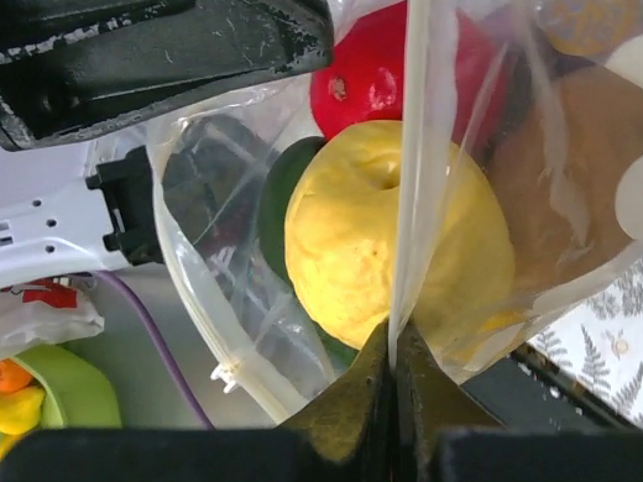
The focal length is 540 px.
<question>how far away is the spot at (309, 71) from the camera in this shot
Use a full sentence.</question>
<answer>The range from the camera to the spot at (309, 71) is 14.8 cm.</answer>
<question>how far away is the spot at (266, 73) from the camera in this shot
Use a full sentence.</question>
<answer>The range from the camera to the spot at (266, 73) is 14.8 cm.</answer>
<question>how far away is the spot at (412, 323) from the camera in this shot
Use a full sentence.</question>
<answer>The range from the camera to the spot at (412, 323) is 13.7 cm.</answer>
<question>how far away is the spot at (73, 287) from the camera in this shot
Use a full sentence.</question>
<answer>The range from the camera to the spot at (73, 287) is 78.4 cm.</answer>
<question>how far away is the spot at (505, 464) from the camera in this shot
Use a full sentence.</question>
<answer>The range from the camera to the spot at (505, 464) is 3.0 cm.</answer>
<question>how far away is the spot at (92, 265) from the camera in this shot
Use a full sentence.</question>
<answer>The range from the camera to the spot at (92, 265) is 41.9 cm.</answer>
